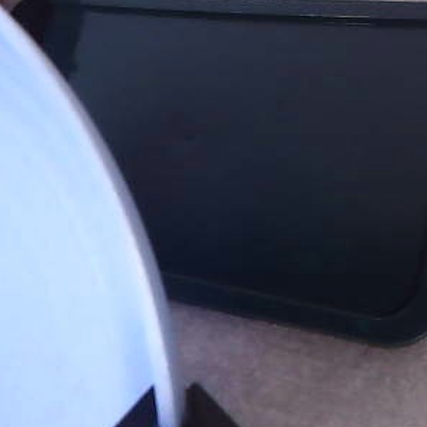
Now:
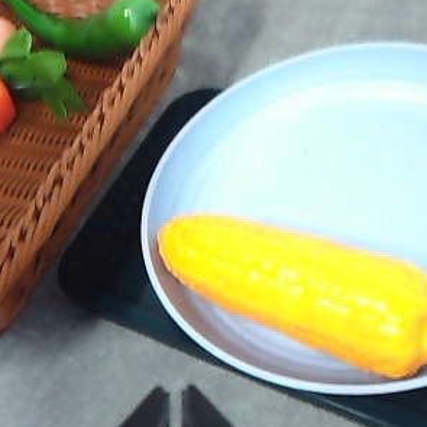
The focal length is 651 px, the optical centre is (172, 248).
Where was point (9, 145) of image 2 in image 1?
out of view
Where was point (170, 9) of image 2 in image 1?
out of view
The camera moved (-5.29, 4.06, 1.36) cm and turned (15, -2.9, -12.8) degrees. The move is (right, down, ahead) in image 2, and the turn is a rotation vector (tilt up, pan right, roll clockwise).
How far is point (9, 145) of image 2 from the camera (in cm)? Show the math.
Same point in image 1: out of view, so can't triangulate
Depth by eye ≈ 41.5 cm
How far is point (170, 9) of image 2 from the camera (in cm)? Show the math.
Same point in image 1: out of view, so can't triangulate
Depth by eye ≈ 36.9 cm
